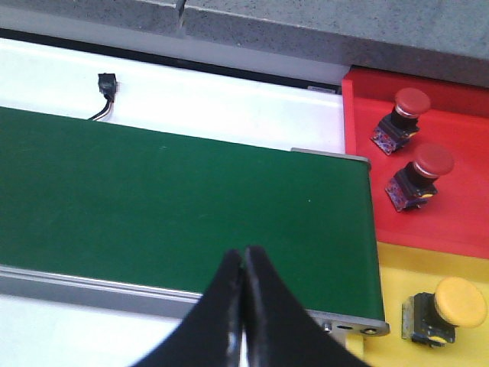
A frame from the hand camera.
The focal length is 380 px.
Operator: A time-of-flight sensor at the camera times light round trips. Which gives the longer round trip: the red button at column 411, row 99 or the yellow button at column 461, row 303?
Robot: the red button
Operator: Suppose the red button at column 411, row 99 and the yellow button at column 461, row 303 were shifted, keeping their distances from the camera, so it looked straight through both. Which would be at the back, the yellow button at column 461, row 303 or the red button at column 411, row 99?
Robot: the red button
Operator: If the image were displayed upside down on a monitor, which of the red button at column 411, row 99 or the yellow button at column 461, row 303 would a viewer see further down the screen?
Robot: the red button
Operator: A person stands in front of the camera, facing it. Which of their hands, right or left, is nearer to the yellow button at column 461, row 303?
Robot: left
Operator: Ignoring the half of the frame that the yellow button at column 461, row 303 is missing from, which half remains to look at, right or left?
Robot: right
